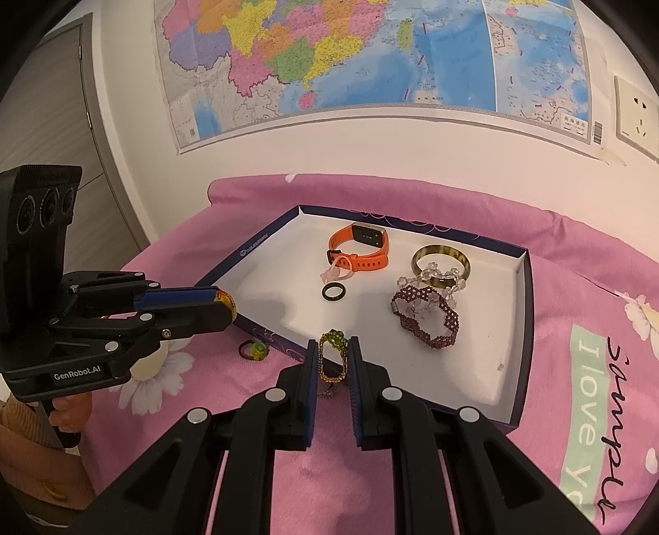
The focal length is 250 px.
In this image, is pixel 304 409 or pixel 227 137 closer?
pixel 304 409

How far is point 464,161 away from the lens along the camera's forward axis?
272mm

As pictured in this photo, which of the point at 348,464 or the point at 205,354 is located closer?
the point at 348,464

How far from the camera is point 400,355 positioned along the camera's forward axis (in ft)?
0.601

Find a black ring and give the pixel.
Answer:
(333, 291)

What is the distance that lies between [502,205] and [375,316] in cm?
23.2

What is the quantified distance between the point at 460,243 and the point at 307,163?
0.297 metres

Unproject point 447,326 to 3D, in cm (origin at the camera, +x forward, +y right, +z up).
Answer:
(19.0, 9.5, -3.4)

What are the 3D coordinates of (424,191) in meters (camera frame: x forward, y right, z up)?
(0.317, 0.129, 0.127)

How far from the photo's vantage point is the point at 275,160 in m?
0.441

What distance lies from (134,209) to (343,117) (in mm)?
1315

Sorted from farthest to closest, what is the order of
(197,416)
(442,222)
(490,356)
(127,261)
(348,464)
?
(127,261) > (442,222) > (490,356) > (348,464) > (197,416)

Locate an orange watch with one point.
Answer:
(359, 249)

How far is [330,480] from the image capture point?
121 mm

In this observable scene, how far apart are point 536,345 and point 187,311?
0.260 metres

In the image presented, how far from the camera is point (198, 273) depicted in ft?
1.025

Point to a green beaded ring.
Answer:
[333,357]

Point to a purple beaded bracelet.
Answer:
[428,319]

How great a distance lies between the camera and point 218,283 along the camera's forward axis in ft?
0.858

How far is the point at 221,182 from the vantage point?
534 millimetres

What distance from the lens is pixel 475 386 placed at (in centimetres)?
15.0
